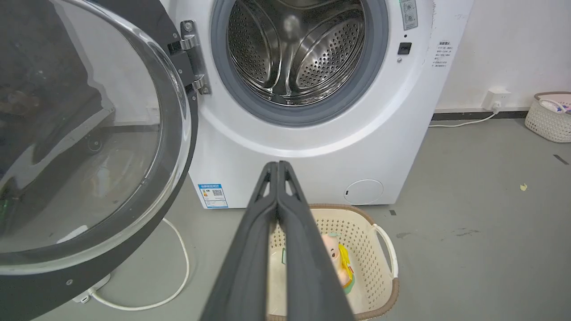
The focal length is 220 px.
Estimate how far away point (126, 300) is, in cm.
52.6
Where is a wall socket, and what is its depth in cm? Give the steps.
Position in the image: (498, 95)
Edge pixels: (491, 110), (501, 88)
Size in pixels = sqrt((501 - 491)^2 + (110 - 88)^2) = 24 px
Real size: about 11.6 cm
Depth = focal length * real size / size in pixels = 220 * 11.6 / 24 = 106.3 cm
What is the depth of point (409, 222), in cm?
66.2
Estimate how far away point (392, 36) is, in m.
0.40
